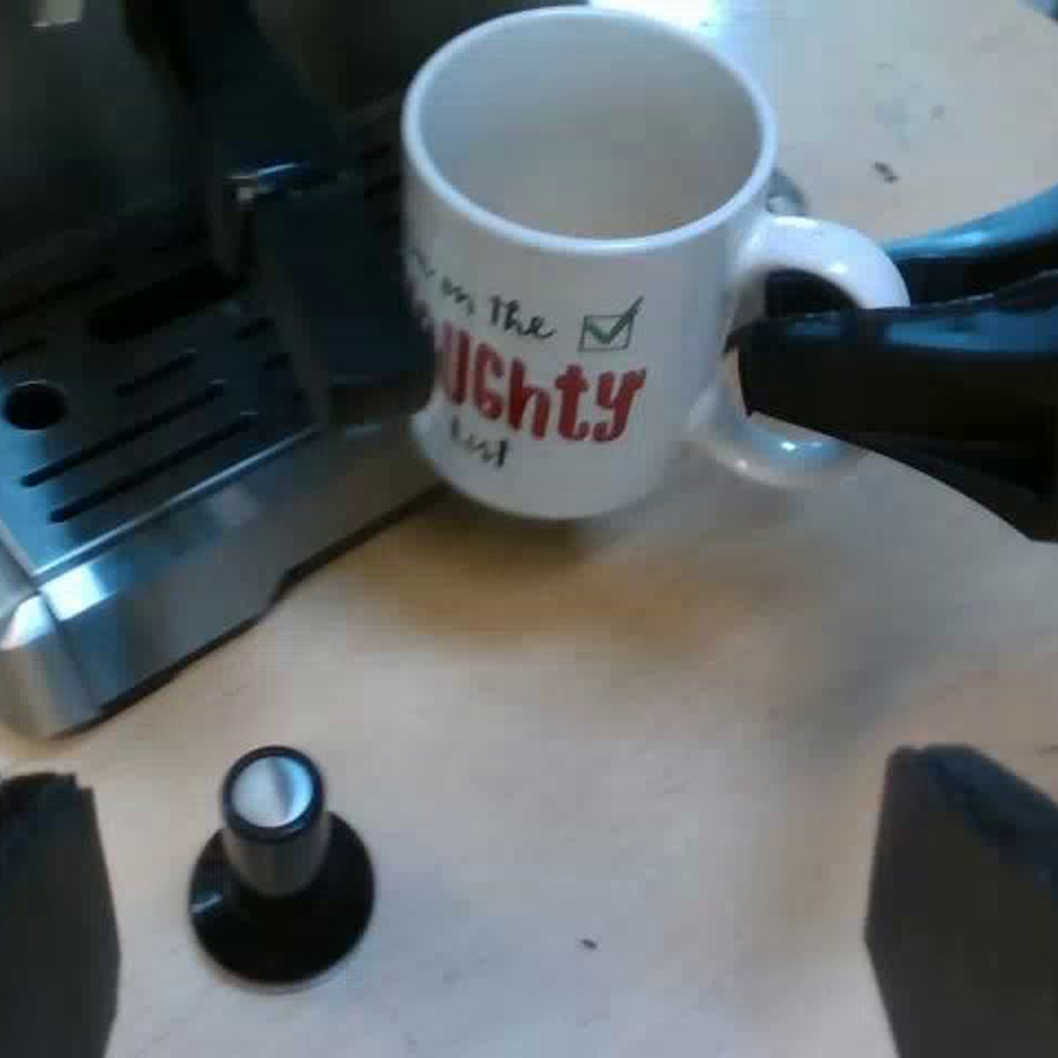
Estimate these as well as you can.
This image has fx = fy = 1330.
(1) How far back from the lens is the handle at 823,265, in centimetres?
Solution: Approx. 28.7cm.
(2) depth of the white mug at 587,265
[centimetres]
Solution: Approx. 27.7cm.
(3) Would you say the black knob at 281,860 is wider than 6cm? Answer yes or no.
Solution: No.
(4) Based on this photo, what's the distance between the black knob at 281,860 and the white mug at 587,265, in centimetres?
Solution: Approx. 15.2cm.
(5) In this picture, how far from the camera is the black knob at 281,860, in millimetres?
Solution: Approx. 313mm.
